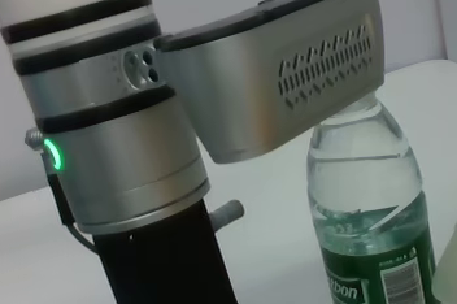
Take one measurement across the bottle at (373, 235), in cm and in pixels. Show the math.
True span: about 5.6 cm
Endpoints: (320, 246), (427, 225)
Apparent span = sqrt((427 - 320)^2 + (246 - 225)^2) = 109 px
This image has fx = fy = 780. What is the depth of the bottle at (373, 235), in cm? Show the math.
Depth = focal length * true span / apparent span = 780 * 5.6 / 109 = 40.1 cm
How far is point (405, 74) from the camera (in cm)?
86.1
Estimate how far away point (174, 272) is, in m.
0.298
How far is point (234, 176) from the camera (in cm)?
71.7
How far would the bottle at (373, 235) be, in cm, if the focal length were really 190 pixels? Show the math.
Depth = focal length * true span / apparent span = 190 * 5.6 / 109 = 9.8 cm
